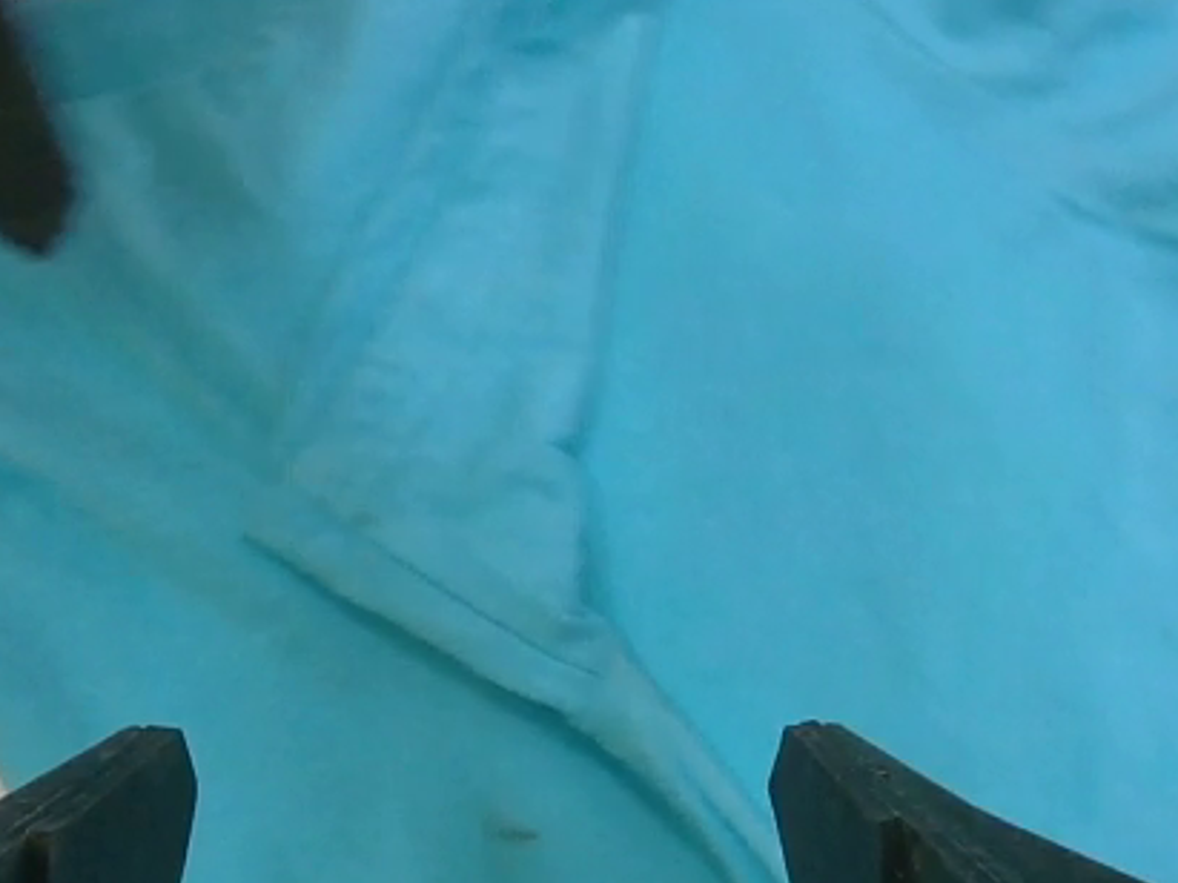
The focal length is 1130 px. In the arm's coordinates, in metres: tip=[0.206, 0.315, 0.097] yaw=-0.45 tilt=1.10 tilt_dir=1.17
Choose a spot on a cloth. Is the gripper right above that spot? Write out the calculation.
Cloth: at (769, 319)
Going straight down, the gripper lands at: (527, 788)
Error right in the picture ≈ 0.051 m
Error up in the picture ≈ 0.097 m
Picture right, in the arm's axes = (cos(yaw), sin(yaw)) = (cos(-0.45), sin(-0.45)) = (0.900, -0.435)
Picture up, in the arm's axes = (-sin(yaw), cos(yaw)) = (0.435, 0.900)
Move = error right · picture right + error up · picture up = 0.051 · (0.900, -0.435) + 0.097 · (0.435, 0.900) = (0.088, 0.065) m
Goal = tip + move = (0.206, 0.315) + (0.088, 0.065) = (0.294, 0.380) m
Length of the move = √(0.088² + 0.065²) = 0.109 m
Lined up (within 0.02 m)? 0.109 ≥ 0.02, so no
